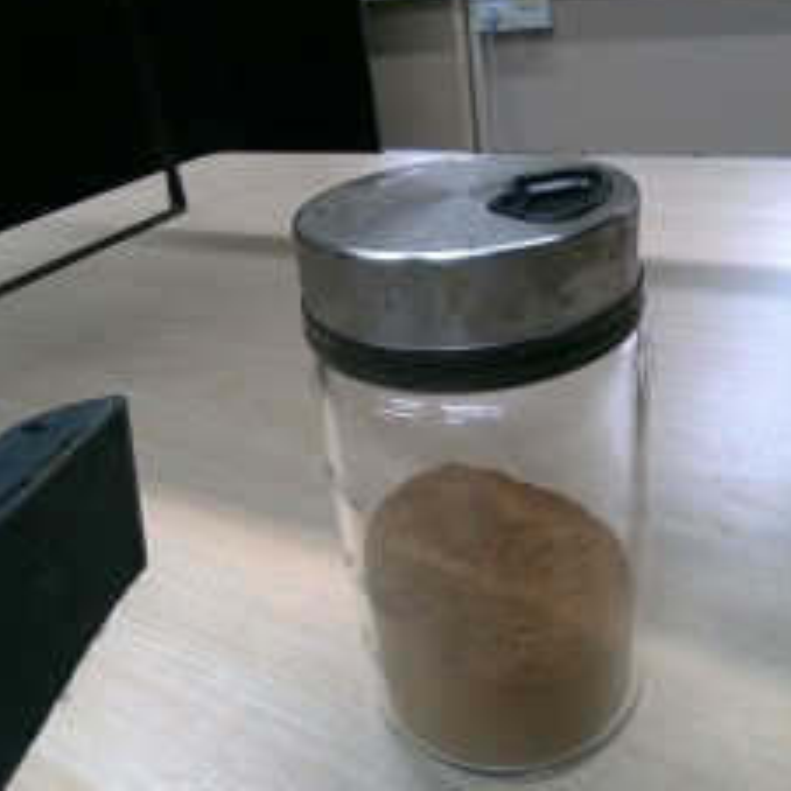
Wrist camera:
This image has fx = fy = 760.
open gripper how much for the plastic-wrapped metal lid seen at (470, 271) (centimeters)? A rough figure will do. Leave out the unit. 5
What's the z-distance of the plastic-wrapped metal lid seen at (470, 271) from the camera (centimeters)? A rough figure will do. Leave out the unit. 10
